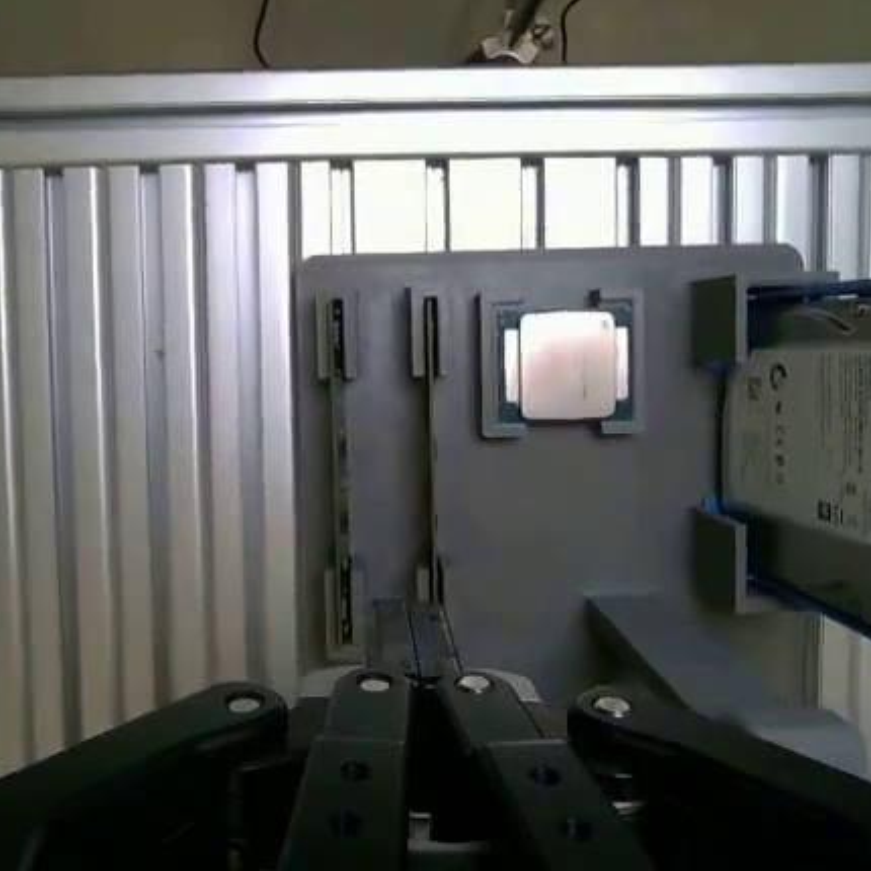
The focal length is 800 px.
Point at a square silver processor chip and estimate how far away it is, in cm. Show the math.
Position in the image: (568, 349)
Edges: (507, 365), (618, 365)
Apparent size = 618 - 507 = 111 px
Actual size ≈ 4.3 cm
Depth = focal length × actual size / apparent size = 800 × 4.3 / 111 = 31.0 cm
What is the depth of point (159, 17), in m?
1.15
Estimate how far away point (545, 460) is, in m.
0.33
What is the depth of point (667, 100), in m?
0.33
